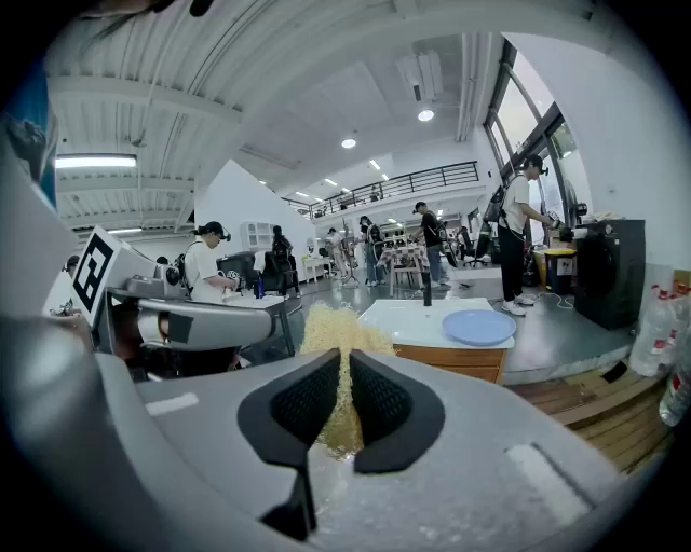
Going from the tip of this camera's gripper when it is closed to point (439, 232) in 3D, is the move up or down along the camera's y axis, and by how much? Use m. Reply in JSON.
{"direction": "up", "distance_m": 0.614}

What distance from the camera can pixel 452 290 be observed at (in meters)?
2.222

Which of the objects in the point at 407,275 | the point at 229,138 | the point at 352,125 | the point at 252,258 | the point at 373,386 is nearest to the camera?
the point at 373,386

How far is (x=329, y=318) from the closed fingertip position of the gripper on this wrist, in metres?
0.022

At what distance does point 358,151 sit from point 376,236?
154.98 inches

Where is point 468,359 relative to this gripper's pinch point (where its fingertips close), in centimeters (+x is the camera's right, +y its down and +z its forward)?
(38.5, 22.5, 28.7)

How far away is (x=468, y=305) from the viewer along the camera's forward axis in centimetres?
65.2

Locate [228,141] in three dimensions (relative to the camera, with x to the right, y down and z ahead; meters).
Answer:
(-1.383, -1.522, 1.399)

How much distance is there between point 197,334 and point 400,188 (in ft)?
21.025

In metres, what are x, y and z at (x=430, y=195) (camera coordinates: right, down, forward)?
(2.889, -2.488, 4.879)

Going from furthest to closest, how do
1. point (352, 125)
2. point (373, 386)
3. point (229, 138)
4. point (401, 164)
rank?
1. point (401, 164)
2. point (352, 125)
3. point (229, 138)
4. point (373, 386)

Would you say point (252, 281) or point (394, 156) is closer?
point (252, 281)

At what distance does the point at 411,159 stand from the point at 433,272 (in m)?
4.676

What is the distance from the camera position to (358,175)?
18.661 feet

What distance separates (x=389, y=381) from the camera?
0.064 metres

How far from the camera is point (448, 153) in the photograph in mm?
4310

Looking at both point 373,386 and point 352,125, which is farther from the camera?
point 352,125

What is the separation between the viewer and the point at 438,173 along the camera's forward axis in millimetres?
4619

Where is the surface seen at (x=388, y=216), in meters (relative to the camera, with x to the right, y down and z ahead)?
(1.605, -1.962, 5.758)

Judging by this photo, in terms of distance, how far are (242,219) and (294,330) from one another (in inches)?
113.11

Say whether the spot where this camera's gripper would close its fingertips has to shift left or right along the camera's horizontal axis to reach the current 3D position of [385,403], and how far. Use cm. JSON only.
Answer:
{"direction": "right", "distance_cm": 2.8}

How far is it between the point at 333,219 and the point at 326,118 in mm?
3410

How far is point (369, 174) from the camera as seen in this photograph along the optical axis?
558.2cm

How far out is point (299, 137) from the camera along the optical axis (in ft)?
13.349

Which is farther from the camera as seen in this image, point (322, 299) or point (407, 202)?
point (407, 202)

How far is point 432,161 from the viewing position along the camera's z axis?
4.622m

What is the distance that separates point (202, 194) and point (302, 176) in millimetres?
4306
